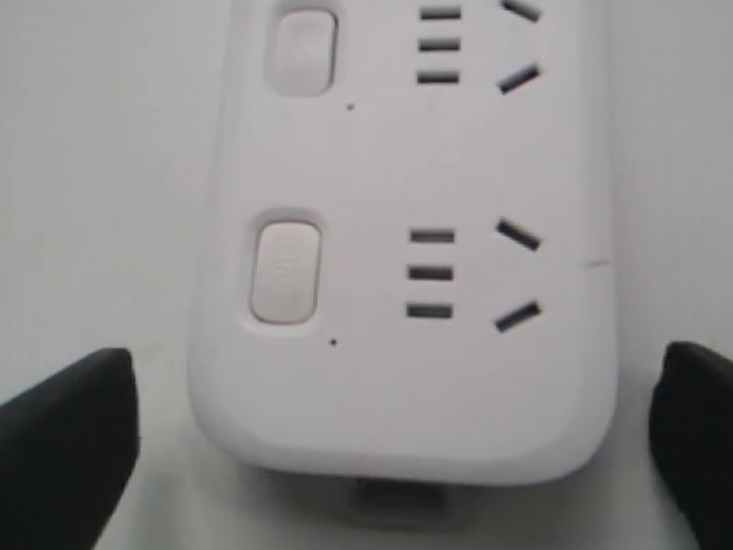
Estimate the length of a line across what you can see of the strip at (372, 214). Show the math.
Actual size ≈ 7.0 cm
Edges: (212, 214), (611, 214)
Size in pixels = 611 − 212 = 399 px
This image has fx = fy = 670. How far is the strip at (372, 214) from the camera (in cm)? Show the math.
Depth = focal length × actual size / size in pixels = 670 × 7.0 / 399 = 11.8 cm
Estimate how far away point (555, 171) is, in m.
0.118
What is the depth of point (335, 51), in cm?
12.9
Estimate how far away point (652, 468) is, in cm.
13.0
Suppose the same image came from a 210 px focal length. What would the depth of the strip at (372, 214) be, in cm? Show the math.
Depth = focal length × actual size / size in pixels = 210 × 7.0 / 399 = 3.7 cm
